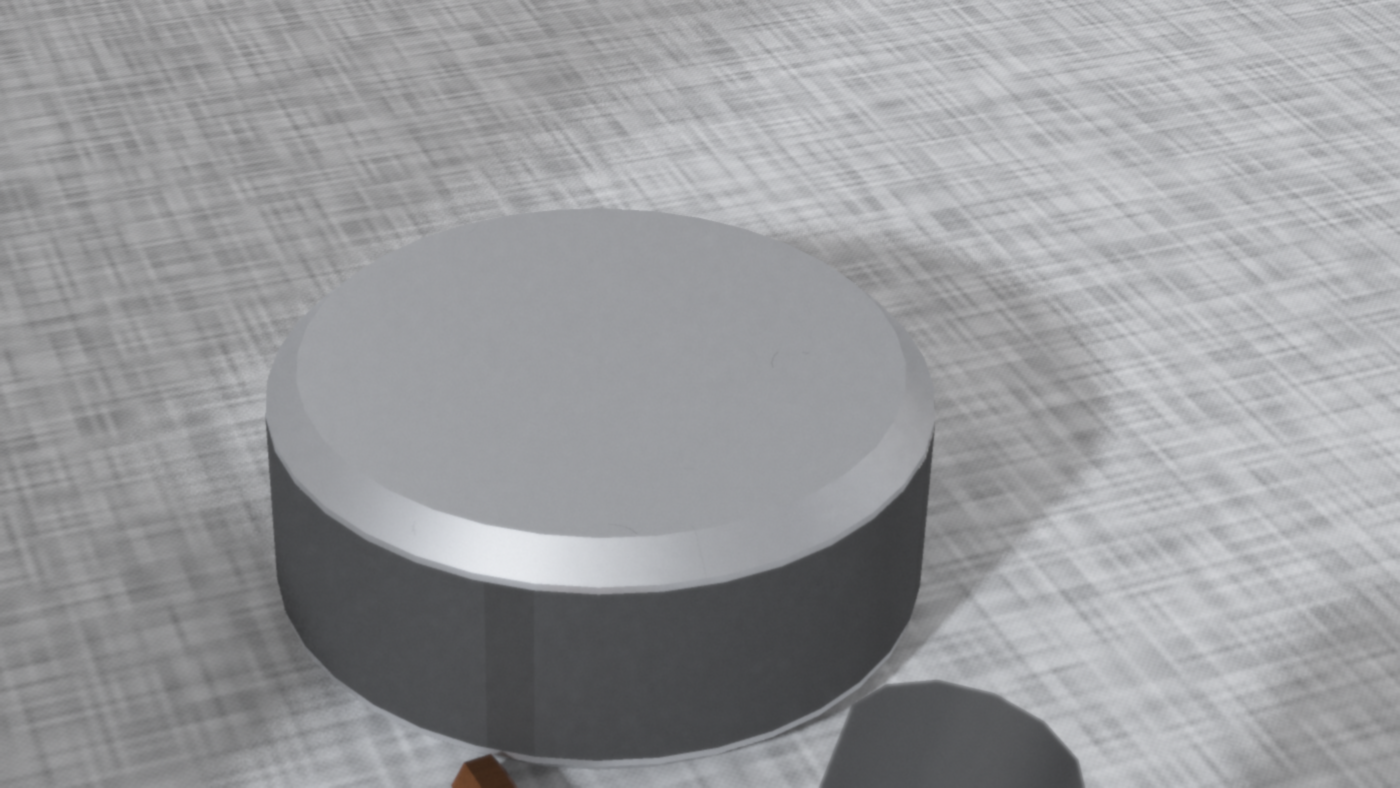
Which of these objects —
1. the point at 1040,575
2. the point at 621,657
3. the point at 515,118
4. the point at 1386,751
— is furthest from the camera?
the point at 515,118

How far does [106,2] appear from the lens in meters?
0.503

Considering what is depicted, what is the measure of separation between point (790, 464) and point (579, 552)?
1.18 inches

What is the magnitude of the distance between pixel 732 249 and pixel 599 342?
0.030 metres

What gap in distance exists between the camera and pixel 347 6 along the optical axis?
0.504 m

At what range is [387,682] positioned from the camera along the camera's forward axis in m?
0.324

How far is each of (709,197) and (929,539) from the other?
0.099 m

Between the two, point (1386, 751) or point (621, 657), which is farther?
point (1386, 751)

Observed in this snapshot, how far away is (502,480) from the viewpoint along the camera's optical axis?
12.45 inches

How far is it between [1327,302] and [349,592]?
0.587 ft

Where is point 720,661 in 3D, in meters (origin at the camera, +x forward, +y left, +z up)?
(0.315, -0.002, -0.031)

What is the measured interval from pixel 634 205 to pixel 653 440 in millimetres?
125

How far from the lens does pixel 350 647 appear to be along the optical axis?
1.070ft

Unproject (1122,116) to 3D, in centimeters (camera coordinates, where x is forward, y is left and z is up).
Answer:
(47.6, -7.5, 4.9)

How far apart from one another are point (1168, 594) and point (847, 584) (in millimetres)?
59

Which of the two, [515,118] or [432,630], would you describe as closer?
[432,630]

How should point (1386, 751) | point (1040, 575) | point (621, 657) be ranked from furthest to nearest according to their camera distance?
point (1040, 575)
point (1386, 751)
point (621, 657)

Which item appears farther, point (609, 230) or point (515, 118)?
point (515, 118)

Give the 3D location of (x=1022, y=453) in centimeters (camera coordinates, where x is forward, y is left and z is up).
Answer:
(38.6, -4.6, -0.9)

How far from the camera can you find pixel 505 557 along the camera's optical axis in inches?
12.11

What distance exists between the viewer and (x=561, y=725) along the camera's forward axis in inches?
12.50

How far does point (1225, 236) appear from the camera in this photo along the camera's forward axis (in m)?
0.441

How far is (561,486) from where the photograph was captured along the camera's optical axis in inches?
12.42
